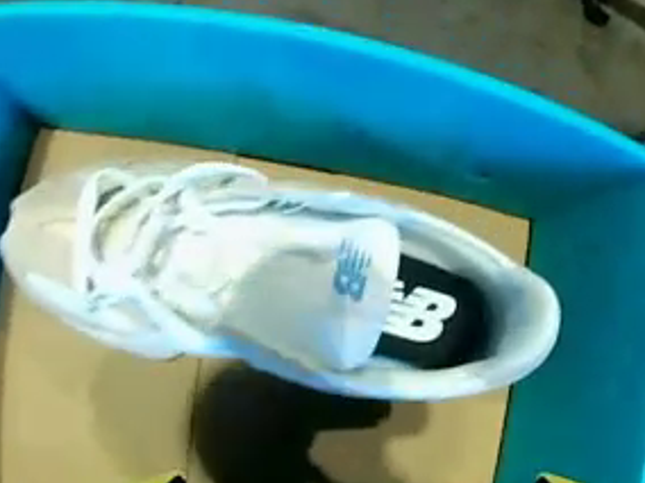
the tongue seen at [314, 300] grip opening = 5.5 cm
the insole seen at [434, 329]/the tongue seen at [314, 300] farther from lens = the insole
